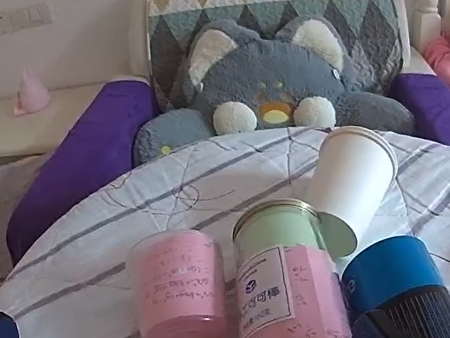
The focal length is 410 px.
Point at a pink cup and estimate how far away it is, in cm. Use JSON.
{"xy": [175, 270], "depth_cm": 25.2}
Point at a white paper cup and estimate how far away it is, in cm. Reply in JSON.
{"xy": [357, 167], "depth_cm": 30.2}
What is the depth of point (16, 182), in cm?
98.3
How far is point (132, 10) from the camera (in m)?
1.035
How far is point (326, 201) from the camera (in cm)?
28.6
